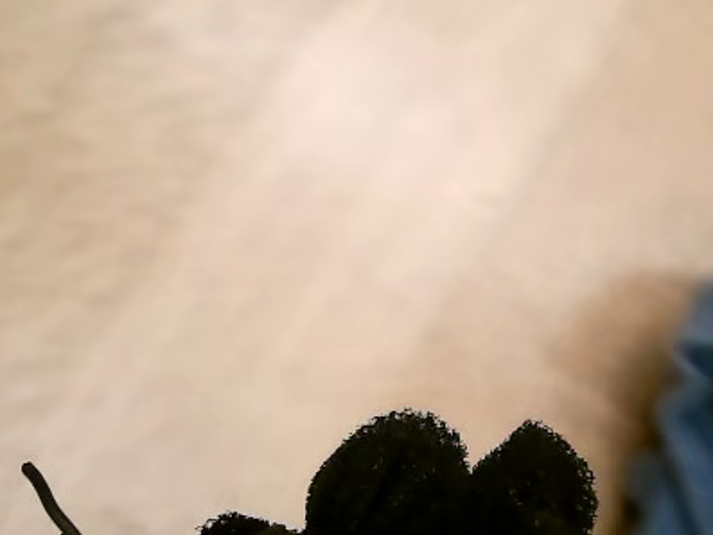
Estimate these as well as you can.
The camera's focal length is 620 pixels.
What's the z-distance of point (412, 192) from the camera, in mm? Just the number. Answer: 198
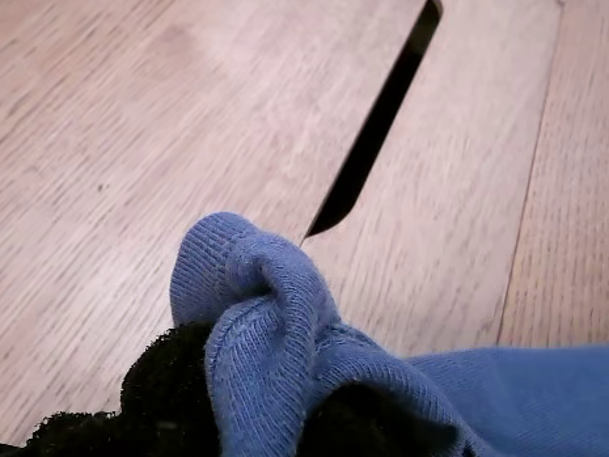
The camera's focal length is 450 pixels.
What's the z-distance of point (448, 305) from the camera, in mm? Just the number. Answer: 189
